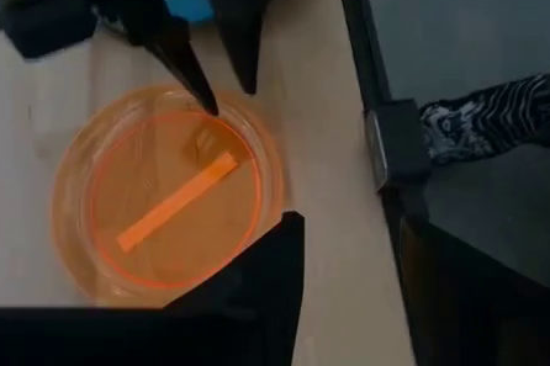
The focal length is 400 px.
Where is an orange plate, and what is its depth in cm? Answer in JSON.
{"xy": [160, 194], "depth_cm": 25.7}
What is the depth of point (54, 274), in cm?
24.7
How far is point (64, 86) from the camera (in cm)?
27.9
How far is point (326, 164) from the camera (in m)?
0.26
